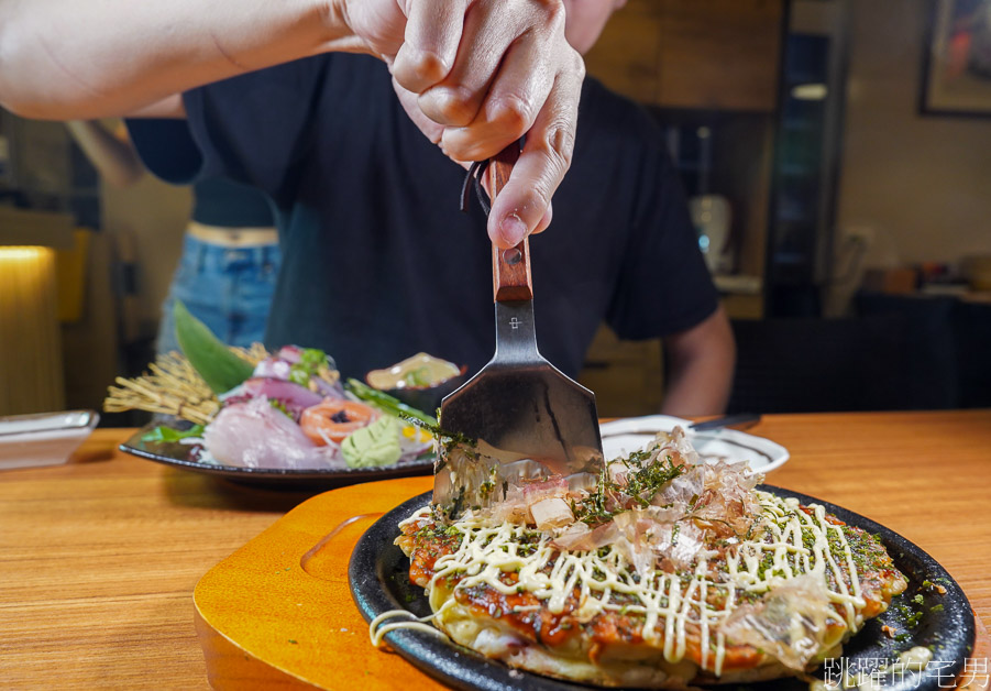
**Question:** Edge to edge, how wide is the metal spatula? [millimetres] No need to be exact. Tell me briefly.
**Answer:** Probably around 80 millimeters.

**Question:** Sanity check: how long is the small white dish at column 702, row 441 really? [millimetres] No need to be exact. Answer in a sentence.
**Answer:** I'd say 139 millimeters.

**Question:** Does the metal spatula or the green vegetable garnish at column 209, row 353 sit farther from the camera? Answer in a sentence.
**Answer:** The farther one is the green vegetable garnish.

